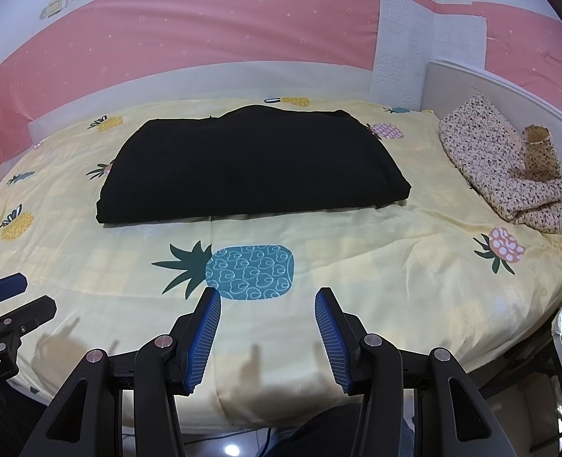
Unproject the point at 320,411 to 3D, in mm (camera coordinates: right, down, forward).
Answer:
(42, 174, 184)

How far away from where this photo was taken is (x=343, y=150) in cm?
39.5

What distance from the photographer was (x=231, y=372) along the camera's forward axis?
18.4 centimetres

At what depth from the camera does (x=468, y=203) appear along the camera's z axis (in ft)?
1.464

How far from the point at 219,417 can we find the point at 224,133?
0.410 metres

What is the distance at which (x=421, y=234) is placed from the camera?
342 mm

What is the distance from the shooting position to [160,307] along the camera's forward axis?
0.231m

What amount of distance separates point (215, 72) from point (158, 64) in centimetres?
24.0

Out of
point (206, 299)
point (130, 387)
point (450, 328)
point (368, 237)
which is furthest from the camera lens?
point (368, 237)

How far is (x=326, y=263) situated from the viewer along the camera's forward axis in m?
0.293

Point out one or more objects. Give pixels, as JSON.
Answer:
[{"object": "grey headboard", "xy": [505, 86]}]

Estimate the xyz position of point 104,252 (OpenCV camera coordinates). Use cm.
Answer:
(-25.1, 3.3, 28.2)

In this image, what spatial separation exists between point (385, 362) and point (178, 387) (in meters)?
0.066

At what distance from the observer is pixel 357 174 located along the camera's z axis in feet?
1.210

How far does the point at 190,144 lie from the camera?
1.235 ft

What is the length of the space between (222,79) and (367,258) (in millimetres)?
882

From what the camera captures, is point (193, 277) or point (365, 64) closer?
point (193, 277)

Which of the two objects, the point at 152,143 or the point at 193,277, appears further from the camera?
the point at 152,143
